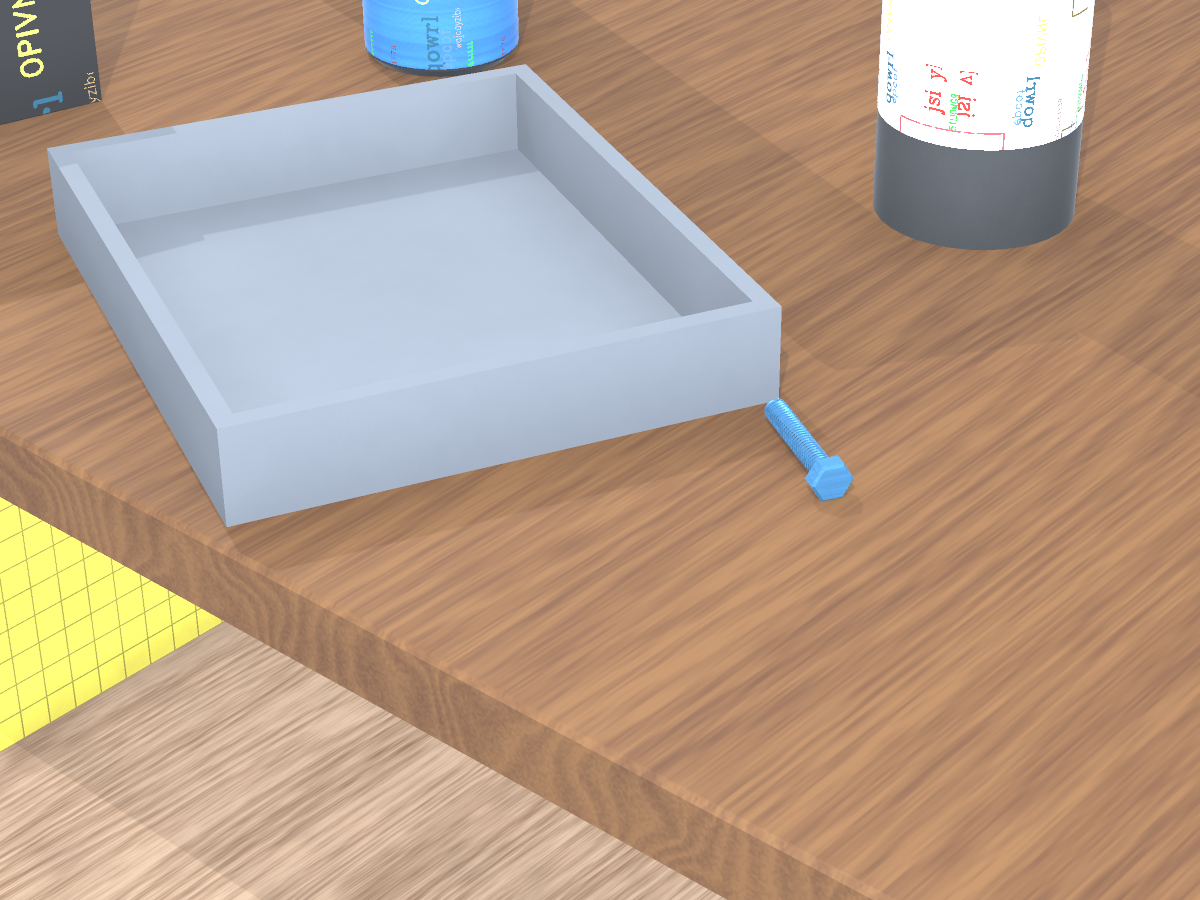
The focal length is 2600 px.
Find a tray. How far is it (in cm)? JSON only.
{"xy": [402, 287], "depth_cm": 92.6}
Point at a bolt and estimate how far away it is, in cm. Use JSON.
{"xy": [818, 465], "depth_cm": 80.3}
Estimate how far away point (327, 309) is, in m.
0.912
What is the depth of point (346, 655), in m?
0.766
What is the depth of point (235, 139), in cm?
97.5
